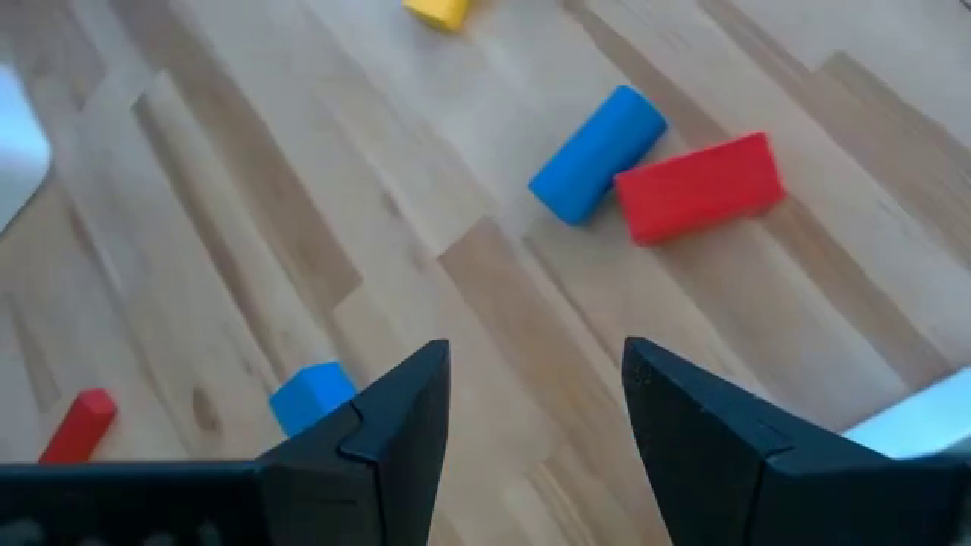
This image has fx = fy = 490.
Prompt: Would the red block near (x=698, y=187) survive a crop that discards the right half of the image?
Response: No

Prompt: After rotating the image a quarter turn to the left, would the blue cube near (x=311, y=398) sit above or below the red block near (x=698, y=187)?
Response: Below

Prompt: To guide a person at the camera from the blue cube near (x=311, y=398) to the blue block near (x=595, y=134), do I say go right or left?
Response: Right

